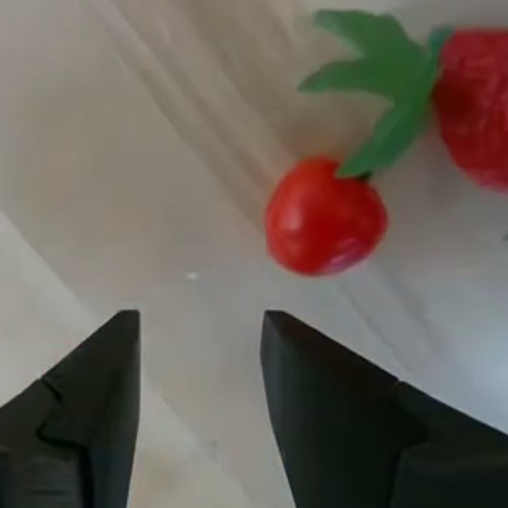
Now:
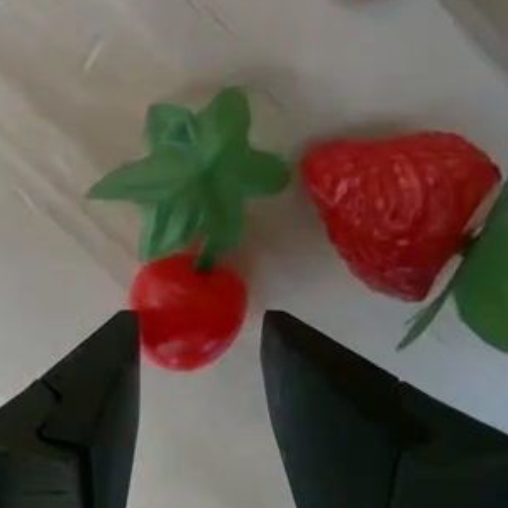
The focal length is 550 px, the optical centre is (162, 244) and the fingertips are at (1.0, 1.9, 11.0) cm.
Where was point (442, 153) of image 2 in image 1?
out of view
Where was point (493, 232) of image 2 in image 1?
out of view
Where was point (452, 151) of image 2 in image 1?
out of view
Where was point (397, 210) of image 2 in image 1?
out of view
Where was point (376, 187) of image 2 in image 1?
out of view
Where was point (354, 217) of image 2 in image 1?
[482, 100]
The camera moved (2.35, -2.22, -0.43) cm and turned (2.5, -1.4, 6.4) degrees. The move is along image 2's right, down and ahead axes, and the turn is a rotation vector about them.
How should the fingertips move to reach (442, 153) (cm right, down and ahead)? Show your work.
Match in image 1: out of view, so can't triangulate
Estimated depth ~ 9.5 cm
Right of the camera = (x - centre x) * depth / focal length = (442 - 162) * 9.5 / 550 = 4.8 cm
Down from the camera = (y - centre y) * depth / focal length = (153 - 244) * 9.5 / 550 = -1.6 cm
Offset = (right, down, depth) - fingertips = (4.8, -1.6, 9.5) - (1.0, 1.9, 11.0) = (3.8, -3.5, -1.5) cm
If I closed now, would that point be between the fingertips? no
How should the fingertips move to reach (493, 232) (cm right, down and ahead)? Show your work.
Match in image 1: out of view, so can't triangulate
Estimated depth ~ 10.3 cm
Right of the camera = (x - centre x) * depth / focal length = (493 - 162) * 10.3 / 550 = 6.2 cm
Down from the camera = (y - centre y) * depth / focal length = (232 - 244) * 10.3 / 550 = -0.2 cm
Offset = (right, down, depth) - fingertips = (6.2, -0.2, 10.3) - (1.0, 1.9, 11.0) = (5.2, -2.1, -0.7) cm
If I closed now, would that point be between the fingertips? no
